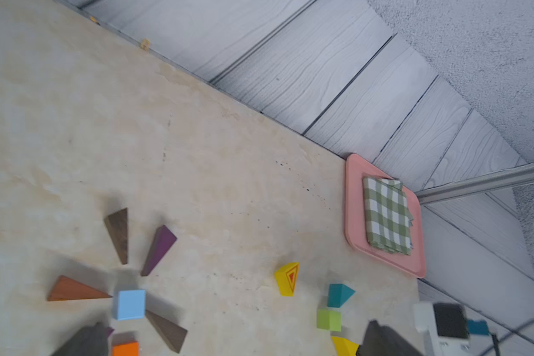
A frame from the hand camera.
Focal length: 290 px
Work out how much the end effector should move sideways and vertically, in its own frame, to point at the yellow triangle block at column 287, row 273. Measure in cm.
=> right 10 centimetres and down 27 centimetres
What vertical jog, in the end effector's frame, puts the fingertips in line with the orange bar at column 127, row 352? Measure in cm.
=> down 24 centimetres
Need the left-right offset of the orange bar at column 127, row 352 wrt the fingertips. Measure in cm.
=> left 12 centimetres
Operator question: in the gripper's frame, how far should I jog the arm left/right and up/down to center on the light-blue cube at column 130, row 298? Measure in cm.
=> left 11 centimetres and down 19 centimetres
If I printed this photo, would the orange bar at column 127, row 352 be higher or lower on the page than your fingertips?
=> lower
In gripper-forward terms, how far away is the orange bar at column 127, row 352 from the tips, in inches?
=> 6 inches
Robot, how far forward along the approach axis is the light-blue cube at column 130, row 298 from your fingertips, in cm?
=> 17 centimetres
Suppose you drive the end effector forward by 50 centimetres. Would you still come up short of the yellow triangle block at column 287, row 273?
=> no
